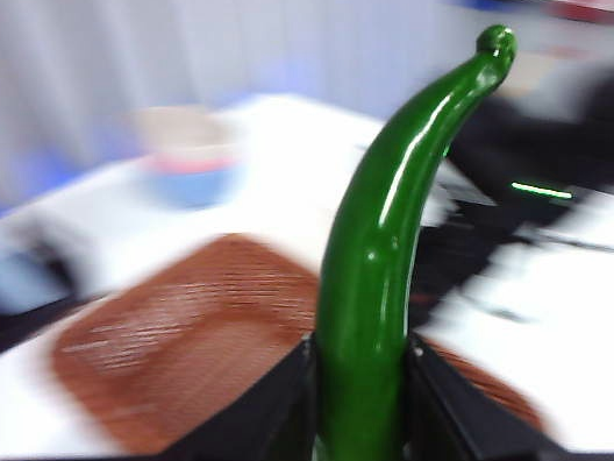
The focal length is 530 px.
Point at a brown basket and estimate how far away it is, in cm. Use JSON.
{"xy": [179, 350], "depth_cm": 50.9}
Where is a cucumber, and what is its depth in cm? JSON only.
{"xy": [383, 282], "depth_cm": 11.6}
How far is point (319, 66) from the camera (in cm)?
121.6
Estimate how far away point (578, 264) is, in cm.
70.9
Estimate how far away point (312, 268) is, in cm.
53.7
